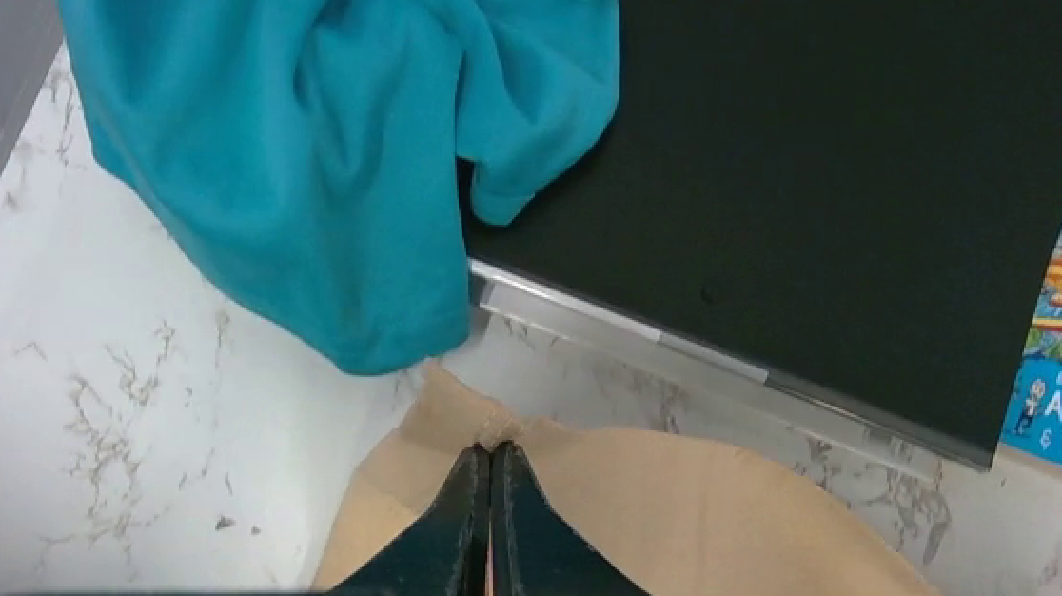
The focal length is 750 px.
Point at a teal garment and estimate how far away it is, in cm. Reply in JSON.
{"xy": [288, 73], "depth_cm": 24.2}
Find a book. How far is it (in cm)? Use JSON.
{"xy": [1053, 406], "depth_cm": 27.7}
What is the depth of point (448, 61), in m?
0.26
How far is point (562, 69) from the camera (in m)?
0.28
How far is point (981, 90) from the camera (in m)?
0.29
